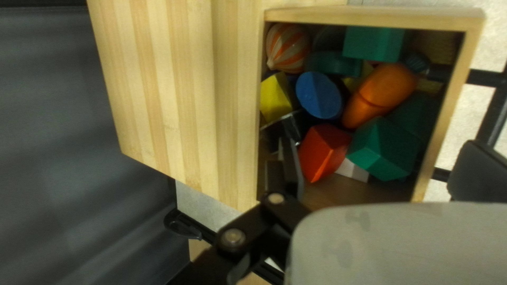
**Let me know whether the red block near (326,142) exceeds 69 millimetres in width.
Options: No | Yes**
No

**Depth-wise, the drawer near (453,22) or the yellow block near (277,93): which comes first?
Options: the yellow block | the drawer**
the drawer

